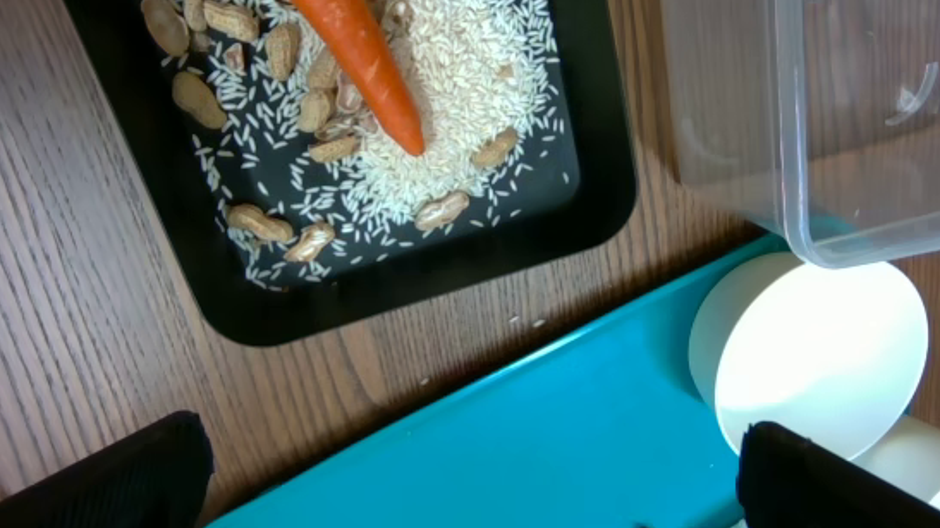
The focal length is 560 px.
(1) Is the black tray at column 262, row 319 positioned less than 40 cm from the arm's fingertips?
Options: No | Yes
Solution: Yes
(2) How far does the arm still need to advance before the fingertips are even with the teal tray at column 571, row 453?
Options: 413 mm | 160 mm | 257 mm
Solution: 160 mm
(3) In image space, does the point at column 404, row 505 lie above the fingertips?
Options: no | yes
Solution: no
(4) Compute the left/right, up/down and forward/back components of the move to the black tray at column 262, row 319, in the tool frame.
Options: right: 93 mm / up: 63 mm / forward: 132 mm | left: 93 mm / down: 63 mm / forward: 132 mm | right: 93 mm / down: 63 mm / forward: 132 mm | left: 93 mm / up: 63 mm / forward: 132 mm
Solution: left: 93 mm / down: 63 mm / forward: 132 mm
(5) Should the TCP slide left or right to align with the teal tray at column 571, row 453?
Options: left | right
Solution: right
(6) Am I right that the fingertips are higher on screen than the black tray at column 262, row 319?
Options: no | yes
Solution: no
